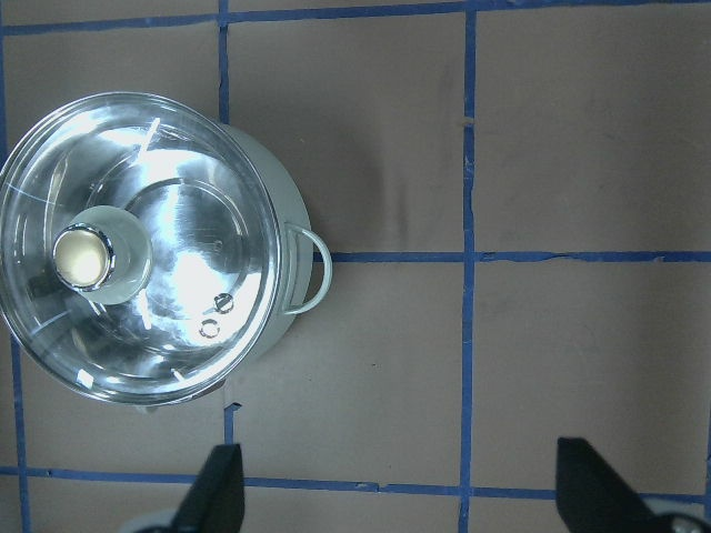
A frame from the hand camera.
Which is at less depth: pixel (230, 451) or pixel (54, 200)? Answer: Pixel (230, 451) is in front.
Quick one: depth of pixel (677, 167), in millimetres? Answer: It's about 482 mm away.
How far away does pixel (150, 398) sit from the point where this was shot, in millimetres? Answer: It's 412 mm away.
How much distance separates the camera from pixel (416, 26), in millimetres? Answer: About 495 mm.
